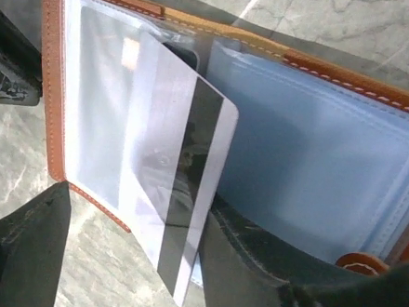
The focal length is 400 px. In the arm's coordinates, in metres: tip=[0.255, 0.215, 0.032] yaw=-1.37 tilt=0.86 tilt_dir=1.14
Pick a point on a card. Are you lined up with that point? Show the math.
Card: pixel (178, 171)
Going straight down, the gripper lands at: (144, 185)
Gap right in the picture: about 0.018 m
Gap up in the picture: about 0.014 m
Picture right, in the arm's axes = (cos(yaw), sin(yaw)) = (cos(-1.37), sin(-1.37)) = (0.199, -0.980)
Picture up, in the arm's axes = (-sin(yaw), cos(yaw)) = (0.980, 0.199)
Move = gap right * picture right + gap up * picture up = 0.018 * (0.199, -0.980) + 0.014 * (0.980, 0.199) = (0.017, -0.015) m
Target = tip + move = (0.255, 0.215) + (0.017, -0.015) = (0.272, 0.200) m
Distance to move = sqrt(0.017^2 + (-0.015)^2) = 0.023 m
Lined up (within 0.02 m)? 0.023 >= 0.02, so no
